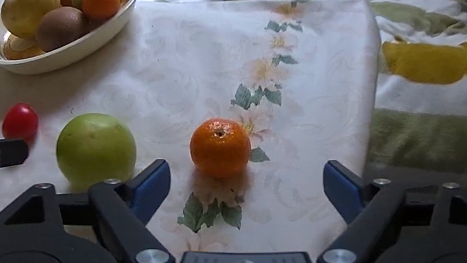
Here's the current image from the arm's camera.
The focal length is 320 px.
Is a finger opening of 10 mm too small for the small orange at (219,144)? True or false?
True
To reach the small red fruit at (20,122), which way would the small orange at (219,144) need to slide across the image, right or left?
Left
